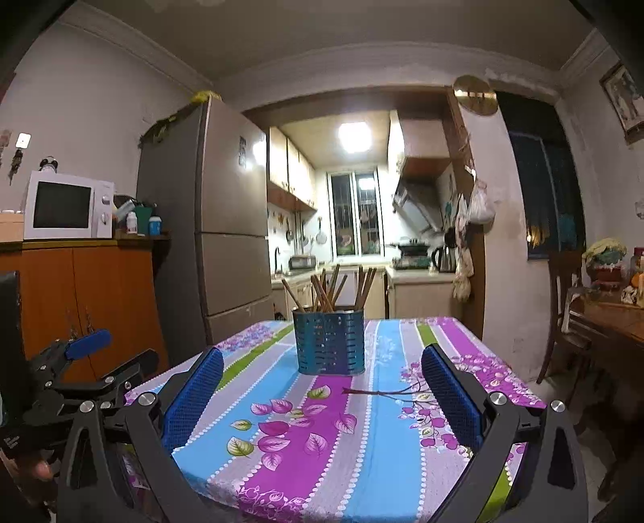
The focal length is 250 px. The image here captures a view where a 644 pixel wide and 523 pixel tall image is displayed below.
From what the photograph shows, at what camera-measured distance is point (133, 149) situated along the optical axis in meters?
1.03

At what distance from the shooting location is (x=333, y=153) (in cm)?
304.1

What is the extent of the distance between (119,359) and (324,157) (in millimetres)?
3285

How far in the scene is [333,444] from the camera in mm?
276

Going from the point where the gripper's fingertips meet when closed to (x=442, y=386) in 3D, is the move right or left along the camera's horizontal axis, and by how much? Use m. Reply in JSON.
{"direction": "right", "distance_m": 0.050}

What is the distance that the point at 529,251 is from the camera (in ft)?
3.94

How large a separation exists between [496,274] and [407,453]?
4.675 ft

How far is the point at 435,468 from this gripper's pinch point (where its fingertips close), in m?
0.24

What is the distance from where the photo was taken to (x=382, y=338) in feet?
2.28

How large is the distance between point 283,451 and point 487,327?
151.0 centimetres

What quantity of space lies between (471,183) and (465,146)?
0.862ft

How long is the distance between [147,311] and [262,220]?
80.4cm

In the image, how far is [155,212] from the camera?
1024 millimetres

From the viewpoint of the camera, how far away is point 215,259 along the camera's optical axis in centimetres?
101.2

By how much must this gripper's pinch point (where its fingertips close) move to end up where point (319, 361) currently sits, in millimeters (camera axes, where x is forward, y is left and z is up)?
(371, 4, -148)

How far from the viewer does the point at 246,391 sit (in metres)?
0.43

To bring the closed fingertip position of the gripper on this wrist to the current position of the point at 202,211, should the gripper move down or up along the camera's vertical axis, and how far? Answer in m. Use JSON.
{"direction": "up", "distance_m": 0.296}

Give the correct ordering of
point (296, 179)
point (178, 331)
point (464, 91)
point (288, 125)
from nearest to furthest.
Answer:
point (178, 331)
point (464, 91)
point (288, 125)
point (296, 179)

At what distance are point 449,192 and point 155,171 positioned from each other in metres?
2.10

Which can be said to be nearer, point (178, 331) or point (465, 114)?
point (178, 331)

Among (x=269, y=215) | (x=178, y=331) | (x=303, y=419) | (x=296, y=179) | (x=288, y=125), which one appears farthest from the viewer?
(x=269, y=215)

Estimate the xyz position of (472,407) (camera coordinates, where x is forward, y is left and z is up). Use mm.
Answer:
(65, -53, -47)

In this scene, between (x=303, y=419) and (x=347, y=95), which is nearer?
(x=303, y=419)

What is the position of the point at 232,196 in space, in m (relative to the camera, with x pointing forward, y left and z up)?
(1.111, 0.429, 0.376)

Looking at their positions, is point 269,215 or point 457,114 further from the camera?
point 269,215

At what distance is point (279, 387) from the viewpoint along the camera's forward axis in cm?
45.0

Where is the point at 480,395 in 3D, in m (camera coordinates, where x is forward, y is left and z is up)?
(0.069, -0.059, -0.045)
